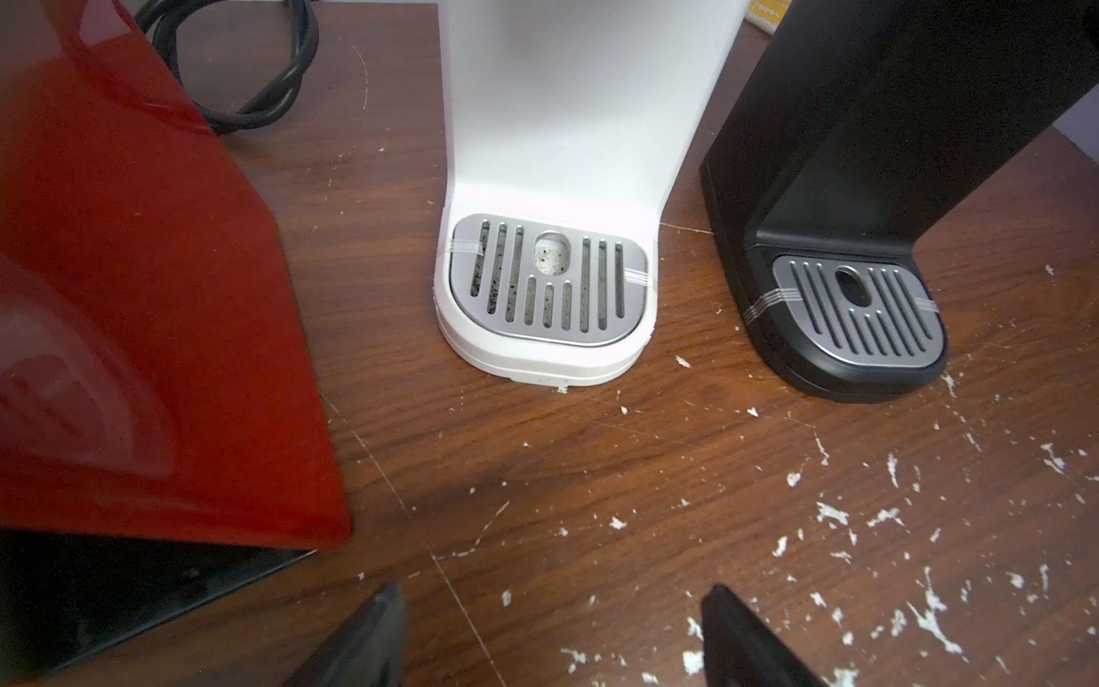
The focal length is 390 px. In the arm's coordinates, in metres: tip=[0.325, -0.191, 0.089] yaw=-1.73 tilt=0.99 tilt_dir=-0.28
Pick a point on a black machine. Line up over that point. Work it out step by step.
Black machine: at (894, 96)
Where the gripper would land: (518, 583)
Gap right in the picture ≈ 0.151 m
Gap up in the picture ≈ 0.176 m
Picture right, in the arm's axes = (cos(yaw), sin(yaw)) = (cos(-1.73), sin(-1.73)) = (-0.159, -0.987)
Picture up, in the arm's axes = (-sin(yaw), cos(yaw)) = (0.987, -0.159)
Move = gap right × picture right + gap up × picture up = 0.151 × (-0.159, -0.987) + 0.176 × (0.987, -0.159) = (0.150, -0.177) m
Goal = tip + move = (0.325, -0.191) + (0.150, -0.177) = (0.475, -0.368) m
Length of the move = √(0.150² + (-0.177)²) = 0.232 m
Lined up before the move (within 0.02 m)? 0.232 ≥ 0.02, so no
